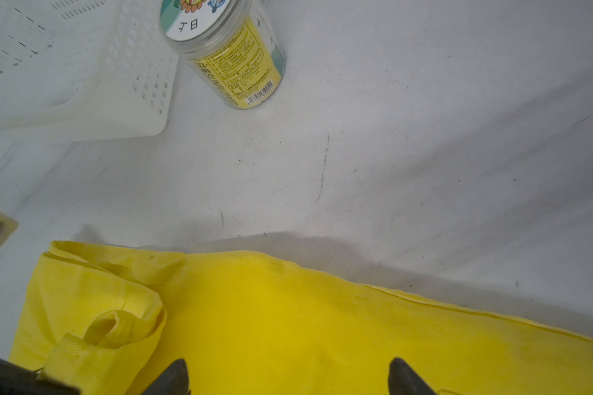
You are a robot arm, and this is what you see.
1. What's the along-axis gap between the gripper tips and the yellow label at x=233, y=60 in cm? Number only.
18.7
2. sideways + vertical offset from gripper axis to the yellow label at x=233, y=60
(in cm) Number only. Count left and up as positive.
(4.2, 10.8)
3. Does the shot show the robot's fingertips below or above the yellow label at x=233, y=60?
below
